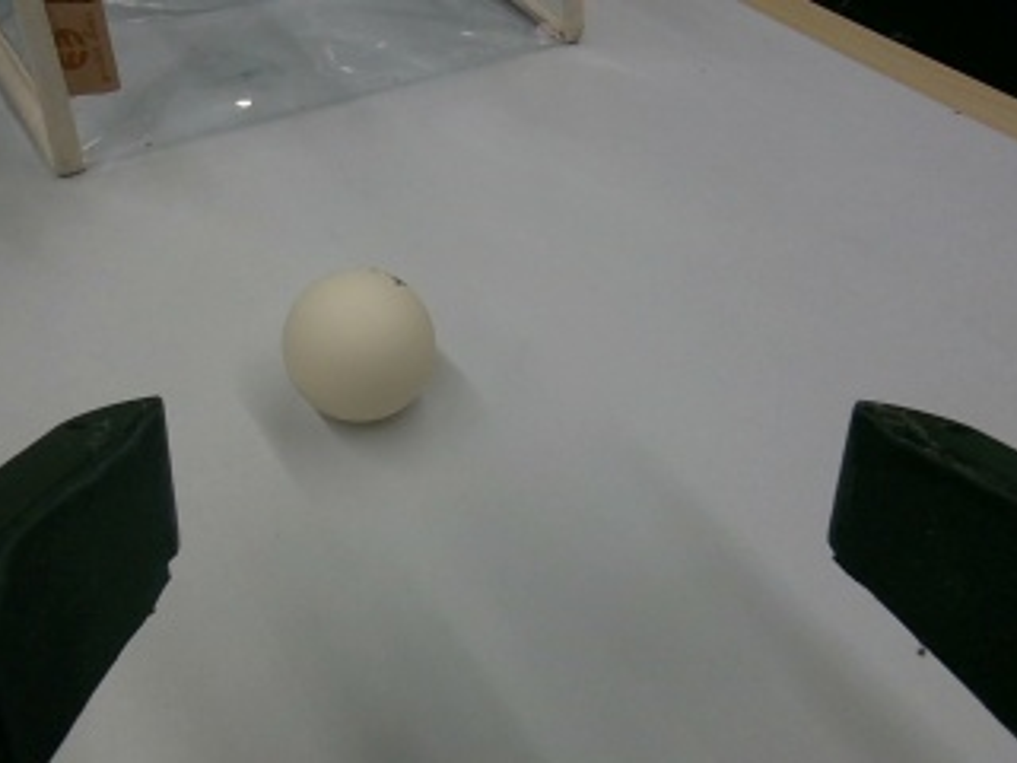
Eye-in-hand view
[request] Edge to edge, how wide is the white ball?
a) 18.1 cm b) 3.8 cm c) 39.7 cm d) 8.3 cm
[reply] b
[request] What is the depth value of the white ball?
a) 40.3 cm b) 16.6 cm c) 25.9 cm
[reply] b
